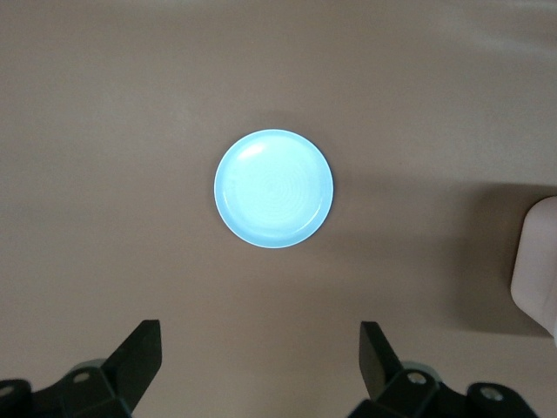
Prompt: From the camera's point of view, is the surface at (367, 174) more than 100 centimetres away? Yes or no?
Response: no

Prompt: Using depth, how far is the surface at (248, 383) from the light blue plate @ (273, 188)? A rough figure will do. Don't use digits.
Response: thirty-five centimetres

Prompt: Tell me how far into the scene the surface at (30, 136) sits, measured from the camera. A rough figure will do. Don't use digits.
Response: fifty-four centimetres

